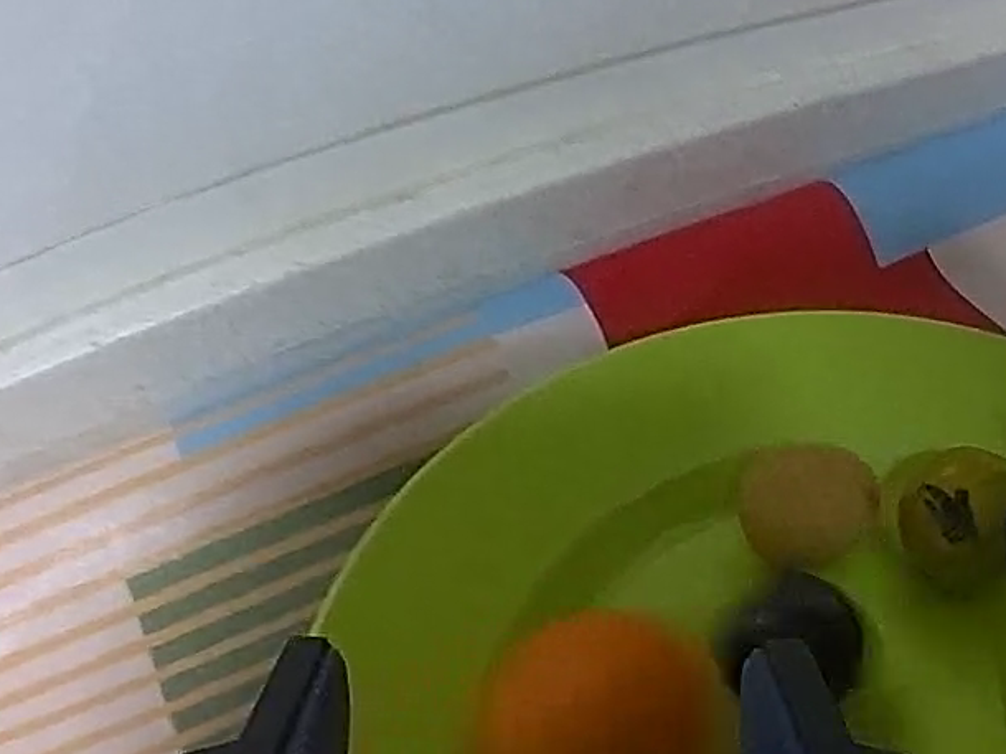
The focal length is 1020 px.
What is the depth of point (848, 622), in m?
0.18
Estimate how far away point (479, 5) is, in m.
0.22
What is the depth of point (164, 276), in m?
0.22
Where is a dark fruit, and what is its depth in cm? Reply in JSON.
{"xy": [799, 607], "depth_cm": 18.0}
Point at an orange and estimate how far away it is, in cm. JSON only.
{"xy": [597, 711], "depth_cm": 15.3}
